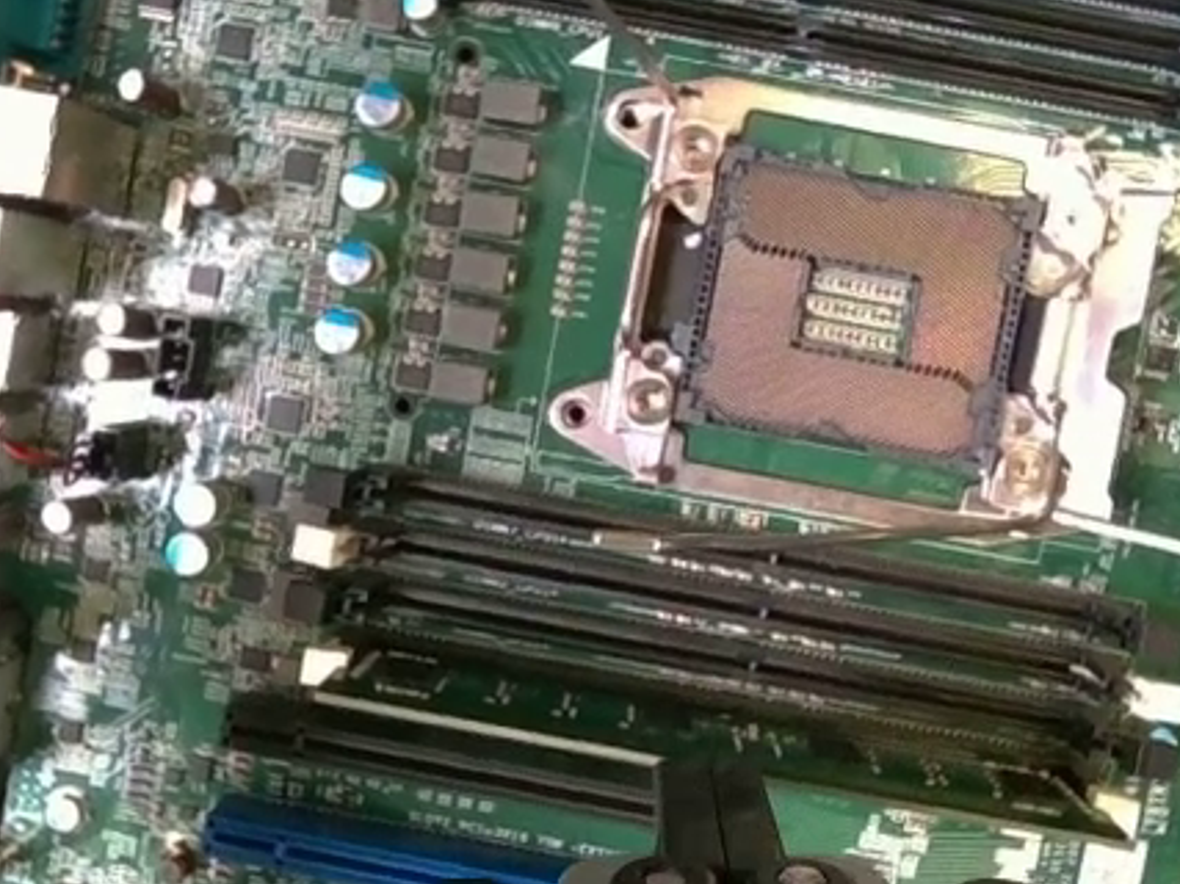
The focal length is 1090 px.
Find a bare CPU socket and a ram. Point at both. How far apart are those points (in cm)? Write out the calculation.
Bare CPU socket: at (847, 313), depth ≈ 20.2 cm
Ram: at (929, 733), depth ≈ 20.3 cm
Gap in the image plane ≈ 8.0 cm
Depth gap = 20.3 - 20.2 = 0.1 cm
Total distance = √(gap in the image plane² + depth gap²) = √(8.0² + 0.1²) = 8.0 cm
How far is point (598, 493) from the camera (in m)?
0.204
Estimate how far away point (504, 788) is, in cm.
19.8
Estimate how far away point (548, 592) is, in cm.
20.4
